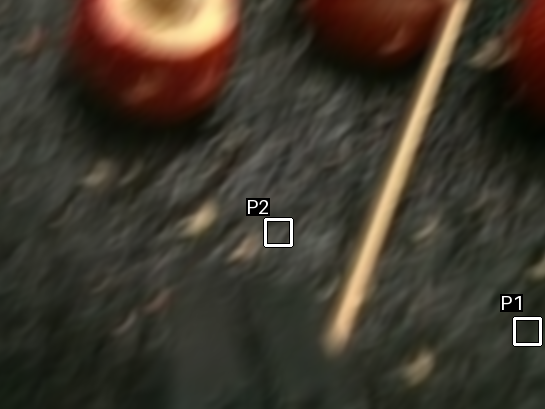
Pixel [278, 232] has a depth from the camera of 148 millimeters.
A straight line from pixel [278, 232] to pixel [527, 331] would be 45 millimeters long.
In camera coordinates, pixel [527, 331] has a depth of 146 millimeters.
